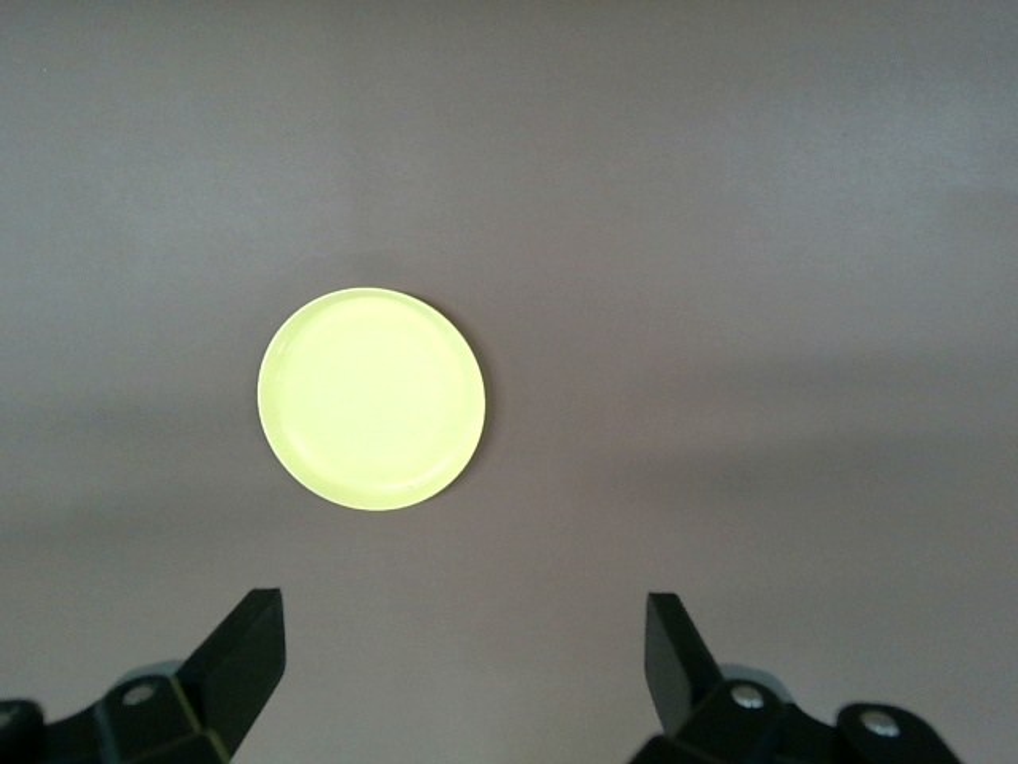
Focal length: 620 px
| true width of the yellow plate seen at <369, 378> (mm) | 187 |
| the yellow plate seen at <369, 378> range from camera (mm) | 511 |
